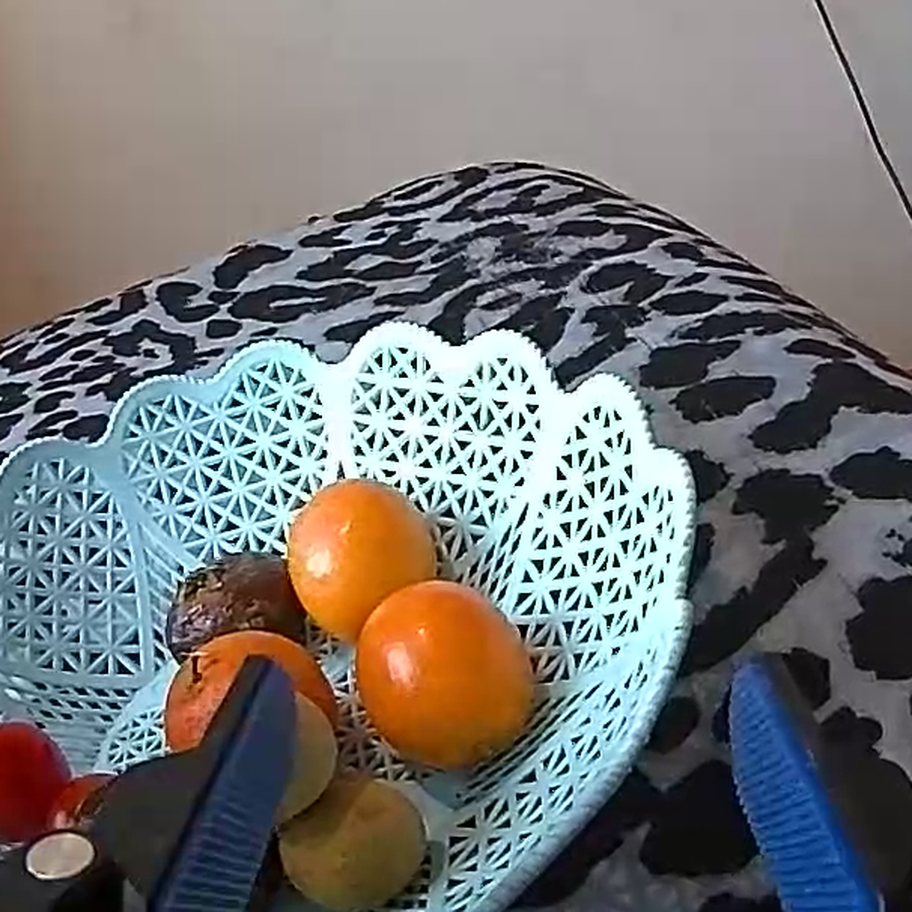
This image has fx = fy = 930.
Between the orange at (443,668) and the light blue lattice basket, the more distant from the lens is the light blue lattice basket.
The span of the orange at (443,668) from edge to edge is 1.4 inches.
